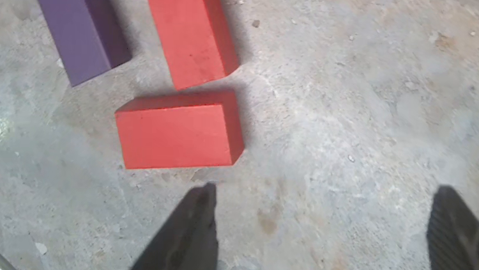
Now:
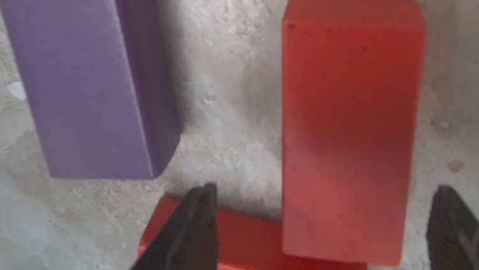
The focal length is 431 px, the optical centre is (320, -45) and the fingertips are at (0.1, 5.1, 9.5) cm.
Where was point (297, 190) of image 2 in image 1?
[170, 52]
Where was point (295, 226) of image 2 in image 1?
[176, 71]
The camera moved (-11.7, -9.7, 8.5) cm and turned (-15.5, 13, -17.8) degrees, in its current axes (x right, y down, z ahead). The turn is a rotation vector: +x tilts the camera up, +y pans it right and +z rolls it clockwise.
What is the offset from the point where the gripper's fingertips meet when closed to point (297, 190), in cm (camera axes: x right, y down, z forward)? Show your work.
In image 1: (170, 52)
Lens distortion: small
With the camera's turn undone = (170, 52) rotated by (15.5, -13, 17.8) degrees = (45, -133)
Shift in y = -133 − 190 = -323 px
Pixels from centre = -133 − (-45) = -88 px
Depth = (focal length × move down − pixels from centre × move ahead) / shift = (431 × (-9.7) − (-88) × 8.5) / (-323) = (-4180.7 − (-748)) / (-323) = -3432.7 / (-323) = 10.6 cm
Right of the camera ≈ -0.6 cm
Down from the camera ≈ 5.4 cm
Offset = (right, down, depth) − fingertips = (-0.6, 5.4, 10.6) − (0.1, 5.1, 9.5) = (-0.7, 0.3, 1.1) cm
Would the fingertips close on that exact spot? maybe
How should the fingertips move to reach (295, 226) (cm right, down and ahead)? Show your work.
In image 1: (176, 71)
Lens distortion: small
With the camera's turn undone = (176, 71) rotated by (15.5, -13, 17.8) degrees = (48, -110)
Shift in y = -110 − 226 = -336 px
Pixels from centre = -110 − (-45) = -65 px
Depth = (focal length × move down − pixels from centre × move ahead) / shift = (431 × (-9.7) − (-65) × 8.5) / (-336) = (-4180.7 − (-552.5)) / (-336) = -3628.2 / (-336) = 10.8 cm
Right of the camera ≈ -0.6 cm
Down from the camera ≈ 6.3 cm
Offset = (right, down, depth) − fingertips = (-0.6, 6.3, 10.8) − (0.1, 5.1, 9.5) = (-0.7, 1.2, 1.3) cm
Would the fingertips close on that exact spot? maybe
